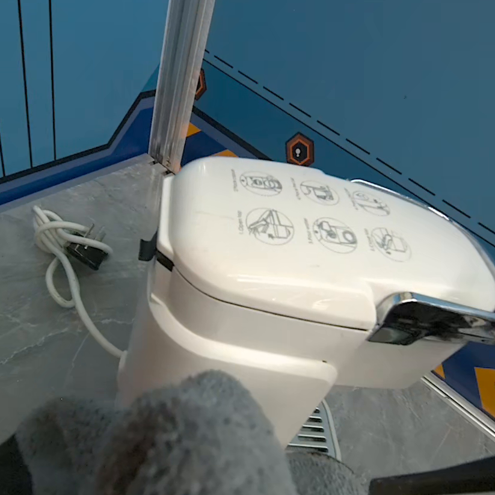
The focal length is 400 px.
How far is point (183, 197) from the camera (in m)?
0.197
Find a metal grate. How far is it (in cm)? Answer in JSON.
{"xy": [315, 437], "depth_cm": 40.0}
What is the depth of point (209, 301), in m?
0.184
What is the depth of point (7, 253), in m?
0.446
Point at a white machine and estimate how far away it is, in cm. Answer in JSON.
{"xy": [315, 284], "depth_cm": 18.2}
